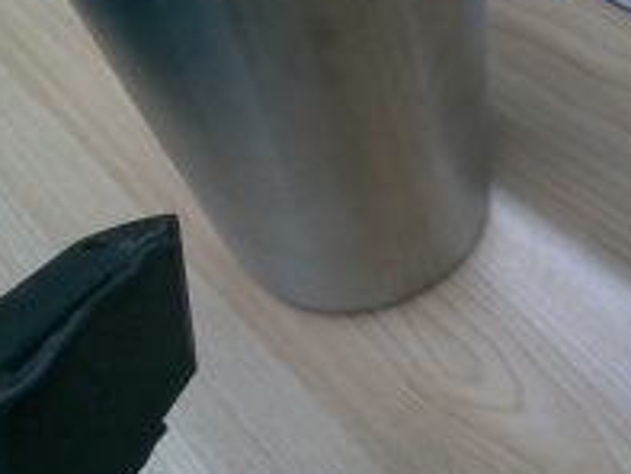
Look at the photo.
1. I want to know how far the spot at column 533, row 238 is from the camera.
That's 8.3 inches.
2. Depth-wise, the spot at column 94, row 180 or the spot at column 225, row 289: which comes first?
The spot at column 225, row 289 is nearer.
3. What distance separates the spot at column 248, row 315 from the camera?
It's about 8.7 inches away.
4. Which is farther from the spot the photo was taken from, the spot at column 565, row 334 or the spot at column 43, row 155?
It's the spot at column 43, row 155.
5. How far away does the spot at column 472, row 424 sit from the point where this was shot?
7.4 inches or so.
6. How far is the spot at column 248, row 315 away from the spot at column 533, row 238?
Around 3.5 inches, point to point.
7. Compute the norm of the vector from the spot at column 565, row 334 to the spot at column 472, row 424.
Roughly 1.4 inches.
